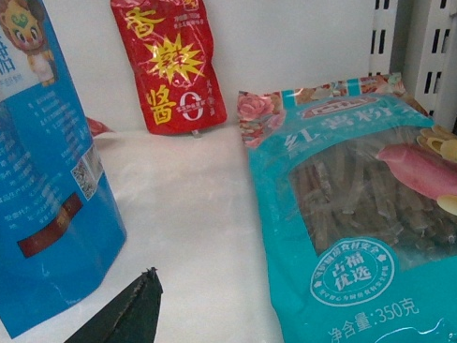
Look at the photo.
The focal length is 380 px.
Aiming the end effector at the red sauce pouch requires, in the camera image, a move up.
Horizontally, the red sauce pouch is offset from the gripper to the left.
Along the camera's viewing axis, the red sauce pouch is 0.390 metres out.
